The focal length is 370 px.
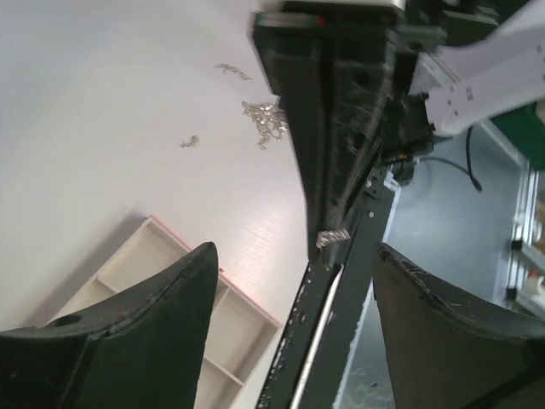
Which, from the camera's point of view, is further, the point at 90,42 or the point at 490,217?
the point at 490,217

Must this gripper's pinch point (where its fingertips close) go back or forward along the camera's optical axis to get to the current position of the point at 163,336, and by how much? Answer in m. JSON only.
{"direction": "back", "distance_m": 0.058}

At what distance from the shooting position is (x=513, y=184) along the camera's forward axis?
87.9 centimetres

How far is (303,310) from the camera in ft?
1.749

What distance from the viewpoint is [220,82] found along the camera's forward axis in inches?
20.89

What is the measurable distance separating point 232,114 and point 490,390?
0.507 m

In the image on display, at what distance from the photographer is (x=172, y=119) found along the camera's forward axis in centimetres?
48.7

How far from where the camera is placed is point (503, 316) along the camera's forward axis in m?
0.071

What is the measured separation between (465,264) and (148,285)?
77.1cm

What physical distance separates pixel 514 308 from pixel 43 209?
2.964 feet

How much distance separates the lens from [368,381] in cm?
56.3

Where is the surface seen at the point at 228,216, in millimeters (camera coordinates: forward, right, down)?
(503, -59, 16)

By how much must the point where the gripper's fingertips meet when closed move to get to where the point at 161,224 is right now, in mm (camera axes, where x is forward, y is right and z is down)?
(289, -138, 5)

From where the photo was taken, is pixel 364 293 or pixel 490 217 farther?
pixel 490 217

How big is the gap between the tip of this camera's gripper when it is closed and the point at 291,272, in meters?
0.395

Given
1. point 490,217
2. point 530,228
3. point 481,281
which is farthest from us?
point 530,228

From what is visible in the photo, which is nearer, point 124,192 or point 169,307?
point 169,307

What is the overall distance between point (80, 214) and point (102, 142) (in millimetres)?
88

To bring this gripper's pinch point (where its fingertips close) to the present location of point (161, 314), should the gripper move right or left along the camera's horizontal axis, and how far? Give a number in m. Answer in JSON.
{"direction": "left", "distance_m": 0.035}

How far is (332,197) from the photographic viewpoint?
190 millimetres

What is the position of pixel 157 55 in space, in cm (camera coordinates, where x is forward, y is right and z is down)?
(49.1, -15.1, -19.5)

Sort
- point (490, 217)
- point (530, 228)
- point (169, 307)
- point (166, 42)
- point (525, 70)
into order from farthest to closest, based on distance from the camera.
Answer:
1. point (530, 228)
2. point (490, 217)
3. point (166, 42)
4. point (525, 70)
5. point (169, 307)

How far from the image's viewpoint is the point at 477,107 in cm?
46.7

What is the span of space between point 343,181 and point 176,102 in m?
0.371

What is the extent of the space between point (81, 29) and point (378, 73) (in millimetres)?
440

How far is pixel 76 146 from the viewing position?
0.429 m

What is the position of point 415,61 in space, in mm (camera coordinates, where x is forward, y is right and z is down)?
(178, 72, -71)
